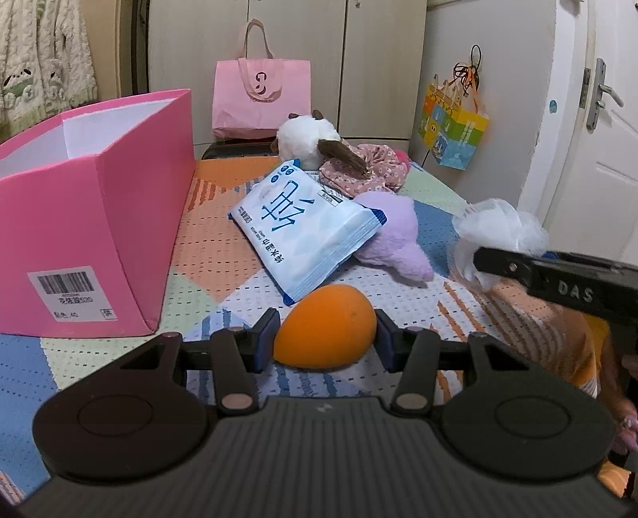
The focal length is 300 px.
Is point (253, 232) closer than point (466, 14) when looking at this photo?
Yes

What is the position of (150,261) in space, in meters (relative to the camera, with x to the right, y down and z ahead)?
(-0.103, 0.009, 0.157)

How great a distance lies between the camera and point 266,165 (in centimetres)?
39.7

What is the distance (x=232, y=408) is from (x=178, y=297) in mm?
148

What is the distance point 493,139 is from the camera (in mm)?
734

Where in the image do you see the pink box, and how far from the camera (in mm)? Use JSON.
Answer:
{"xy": [92, 223], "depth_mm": 103}

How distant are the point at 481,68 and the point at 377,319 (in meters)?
0.96

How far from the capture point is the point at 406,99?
3.607 ft

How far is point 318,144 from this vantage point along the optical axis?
299mm

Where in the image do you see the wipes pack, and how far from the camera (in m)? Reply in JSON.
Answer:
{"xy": [303, 223], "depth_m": 0.213}

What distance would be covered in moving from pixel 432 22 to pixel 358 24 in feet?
1.15

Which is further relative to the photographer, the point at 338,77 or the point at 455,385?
the point at 338,77

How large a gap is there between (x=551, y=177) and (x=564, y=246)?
29.2 centimetres

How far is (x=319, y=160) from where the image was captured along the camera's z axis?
0.31 meters

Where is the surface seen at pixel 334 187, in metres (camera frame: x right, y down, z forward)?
(0.012, -0.057, 0.284)

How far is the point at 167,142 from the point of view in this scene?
0.20 metres

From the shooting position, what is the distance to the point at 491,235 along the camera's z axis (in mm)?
187

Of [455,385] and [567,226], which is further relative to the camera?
[567,226]

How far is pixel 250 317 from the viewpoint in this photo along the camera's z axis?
0.18 metres

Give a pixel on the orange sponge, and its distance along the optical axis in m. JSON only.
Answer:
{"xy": [325, 326], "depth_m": 0.130}
